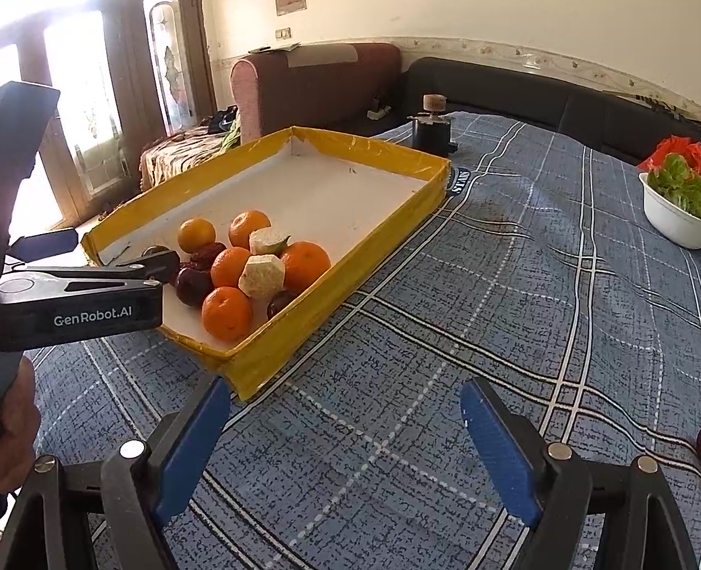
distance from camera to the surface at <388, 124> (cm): 152.7
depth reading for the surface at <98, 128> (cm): 210.9
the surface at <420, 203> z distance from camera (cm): 30.3
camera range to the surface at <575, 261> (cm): 26.7
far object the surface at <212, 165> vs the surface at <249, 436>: surface at <212, 165>
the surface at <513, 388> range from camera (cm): 18.0
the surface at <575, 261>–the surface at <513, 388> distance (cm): 16.5
